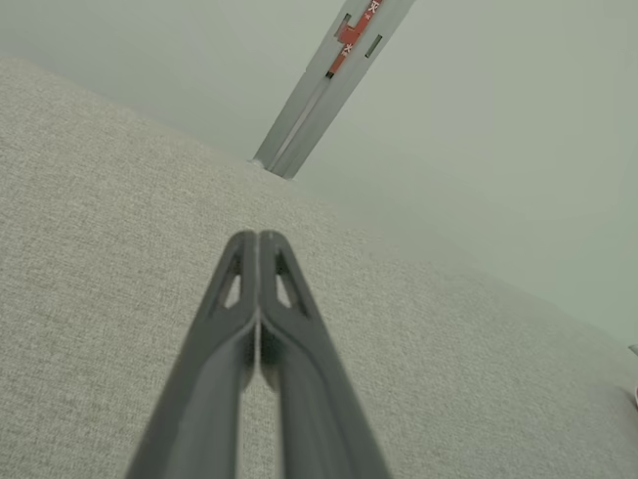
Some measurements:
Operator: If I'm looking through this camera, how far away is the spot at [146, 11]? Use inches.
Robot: 24.5
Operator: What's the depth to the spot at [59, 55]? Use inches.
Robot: 24.9
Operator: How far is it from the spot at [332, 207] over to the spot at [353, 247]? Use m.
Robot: 0.067
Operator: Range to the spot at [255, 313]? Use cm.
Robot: 8.1
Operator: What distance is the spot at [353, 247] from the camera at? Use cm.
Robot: 43.0
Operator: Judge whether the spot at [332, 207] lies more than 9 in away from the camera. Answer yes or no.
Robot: yes
